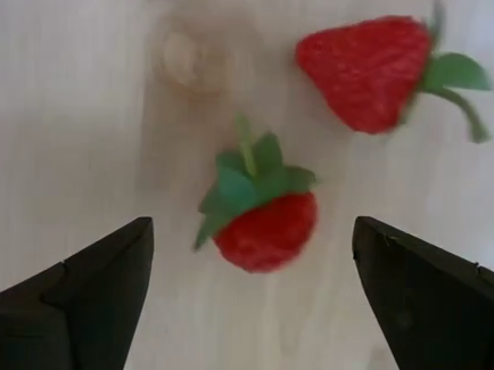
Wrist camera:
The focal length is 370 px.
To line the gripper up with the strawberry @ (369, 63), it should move 0.030 m right and 0.049 m up.
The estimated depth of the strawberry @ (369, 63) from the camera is 0.091 m.
